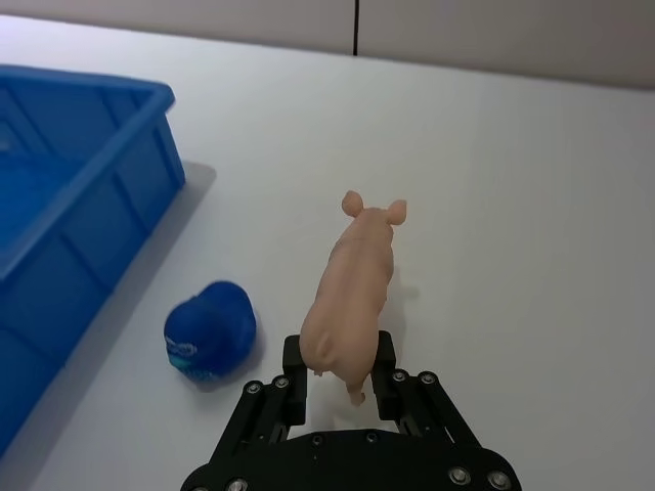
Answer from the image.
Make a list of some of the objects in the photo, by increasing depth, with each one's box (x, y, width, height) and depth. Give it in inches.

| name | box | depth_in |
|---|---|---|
| blue rubber duck | [165, 281, 91, 102] | 7.0 |
| blue plastic bin | [0, 66, 184, 388] | 8.2 |

